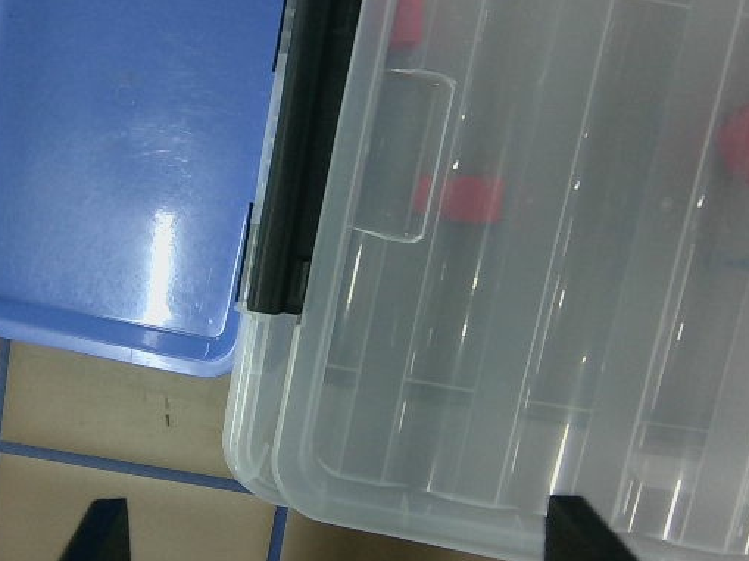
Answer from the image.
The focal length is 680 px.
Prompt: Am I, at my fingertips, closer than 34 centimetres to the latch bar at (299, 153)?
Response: yes

